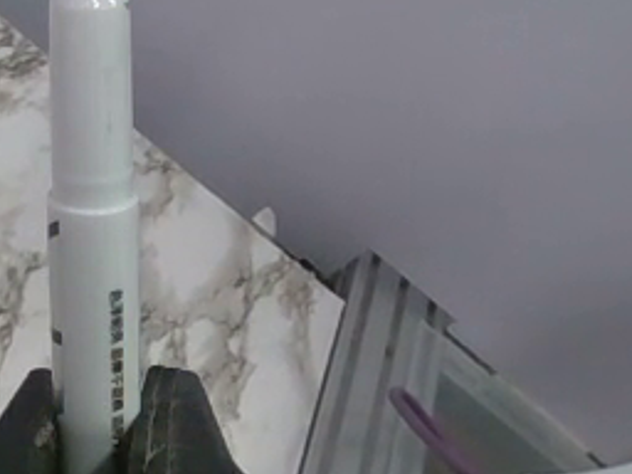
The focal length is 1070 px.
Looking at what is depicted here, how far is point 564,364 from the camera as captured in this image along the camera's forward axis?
2.795ft

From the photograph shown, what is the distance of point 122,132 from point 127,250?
13mm

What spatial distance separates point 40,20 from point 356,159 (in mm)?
239

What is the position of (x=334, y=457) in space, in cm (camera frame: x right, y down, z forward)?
(0.9, 13.8, 67.6)

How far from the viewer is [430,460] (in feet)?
2.448

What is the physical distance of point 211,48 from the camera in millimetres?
728

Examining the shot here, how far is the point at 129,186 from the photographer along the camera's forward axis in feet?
0.364

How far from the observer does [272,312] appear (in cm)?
71.6

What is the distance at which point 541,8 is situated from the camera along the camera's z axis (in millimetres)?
675

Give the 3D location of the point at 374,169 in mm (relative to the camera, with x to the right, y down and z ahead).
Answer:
(38, -47, 769)

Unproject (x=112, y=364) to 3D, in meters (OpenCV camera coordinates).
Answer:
(-0.022, 0.014, 0.115)

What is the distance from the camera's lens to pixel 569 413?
2.899 feet

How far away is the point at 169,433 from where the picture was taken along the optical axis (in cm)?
11.3

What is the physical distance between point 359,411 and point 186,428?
61.0 cm

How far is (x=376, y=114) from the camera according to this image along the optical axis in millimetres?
740
